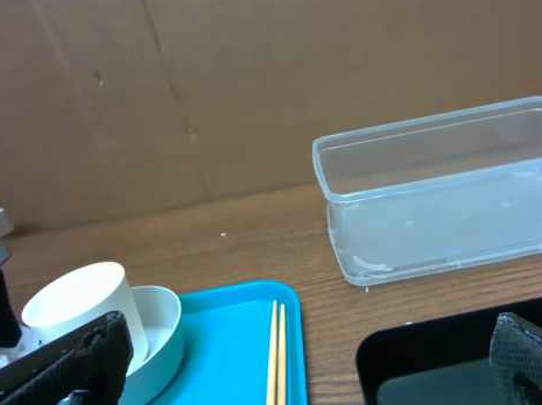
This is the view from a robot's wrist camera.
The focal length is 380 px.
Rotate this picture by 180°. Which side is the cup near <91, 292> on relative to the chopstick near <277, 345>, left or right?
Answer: right
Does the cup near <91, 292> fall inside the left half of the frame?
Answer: yes
